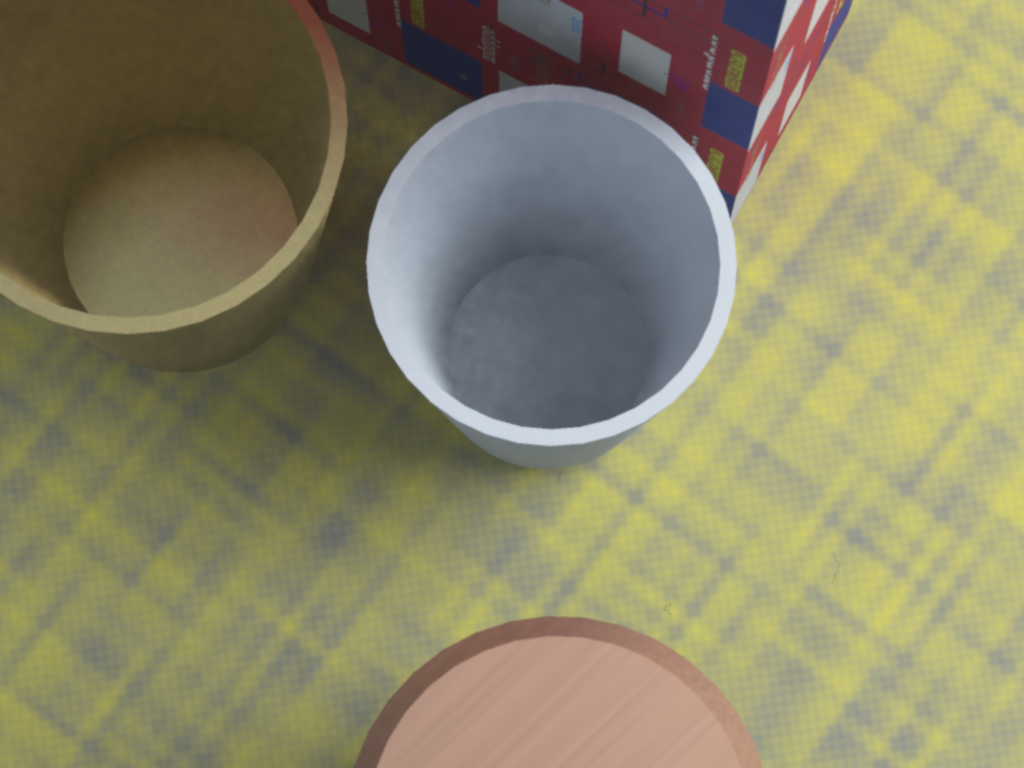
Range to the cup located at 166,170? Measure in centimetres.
71.6 cm
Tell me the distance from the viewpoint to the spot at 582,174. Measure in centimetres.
66.6 cm
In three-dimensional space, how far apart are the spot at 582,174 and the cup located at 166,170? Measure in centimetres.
10.0 cm
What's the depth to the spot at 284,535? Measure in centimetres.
70.5 cm
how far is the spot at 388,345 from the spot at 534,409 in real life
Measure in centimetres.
8.7 cm
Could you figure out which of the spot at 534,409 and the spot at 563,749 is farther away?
the spot at 534,409
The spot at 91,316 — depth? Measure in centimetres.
61.5 cm
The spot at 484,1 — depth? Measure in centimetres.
64.8 cm
